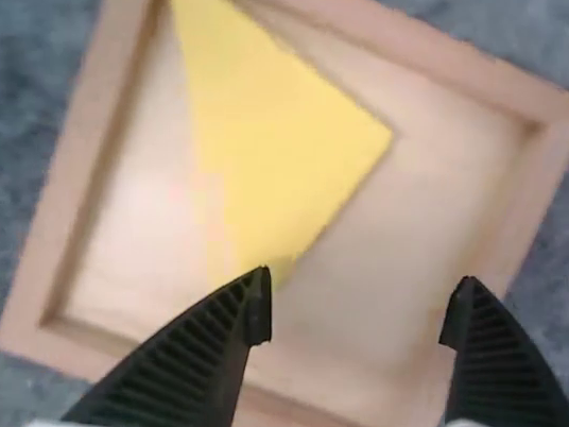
The camera depth at the spot at [556, 79] is 0.131 m.
From the spot at [263, 311] to the spot at [96, 171] it is 0.060 m.
The camera's distance to the spot at [449, 133] comes out to 0.132 m.
As the crow flies, the spot at [556, 79] to the spot at [123, 250] is 0.130 m.
In this image, the depth of the spot at [263, 311] is roughly 0.112 m.
Measured point to point, the spot at [449, 133] and the spot at [56, 141] are 0.106 m apart.
The estimated depth of the spot at [473, 346] from the camera is 0.096 m.
From where the picture was taken, the spot at [123, 250] is about 0.139 m away.
